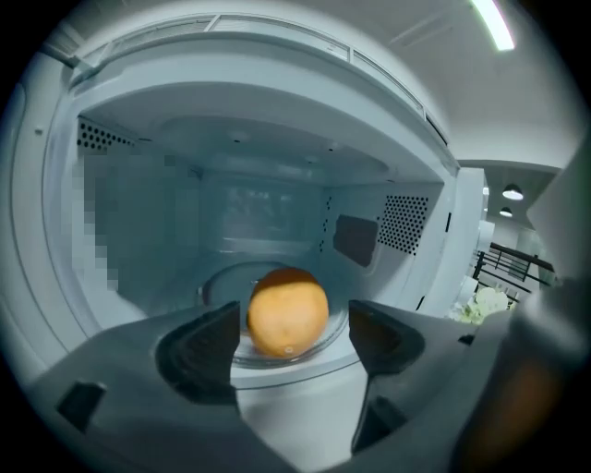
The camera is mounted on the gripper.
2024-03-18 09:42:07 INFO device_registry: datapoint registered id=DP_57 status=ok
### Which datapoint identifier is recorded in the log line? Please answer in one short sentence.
The recorded datapoint identifier is DP_57.

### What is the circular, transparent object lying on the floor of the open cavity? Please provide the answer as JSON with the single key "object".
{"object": "glass turntable plate"}

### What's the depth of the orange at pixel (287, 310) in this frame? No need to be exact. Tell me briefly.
9 cm from the camera.

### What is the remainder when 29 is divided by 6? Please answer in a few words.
The remainder is five.

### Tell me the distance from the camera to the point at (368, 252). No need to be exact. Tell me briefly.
19 cm, roughly.

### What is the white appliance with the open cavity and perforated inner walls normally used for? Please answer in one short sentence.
It is normally used for heating or cooking food.

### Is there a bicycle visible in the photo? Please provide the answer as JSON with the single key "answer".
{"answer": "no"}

